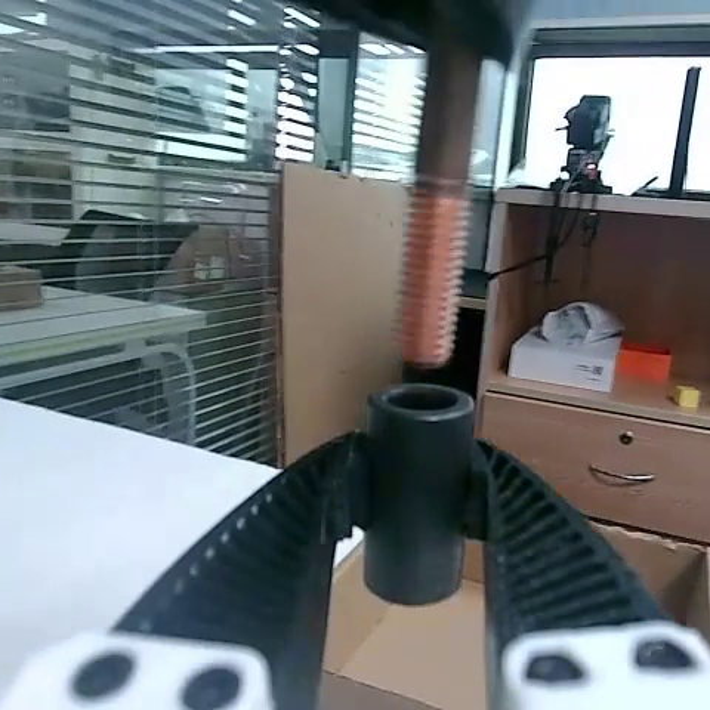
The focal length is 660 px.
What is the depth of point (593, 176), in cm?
133.5
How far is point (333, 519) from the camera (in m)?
0.111
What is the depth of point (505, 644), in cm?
8.1
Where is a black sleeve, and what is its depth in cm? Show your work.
Position in the image: (419, 496)
Edge pixels: (416, 605), (424, 384)
Size in pixels = √((424 - 416)² + (605 - 384)²) = 221 px
True size ≈ 4.5 cm
Distance from the camera = focal length × true size / size in pixels = 660 × 4.5 / 221 = 13.4 cm
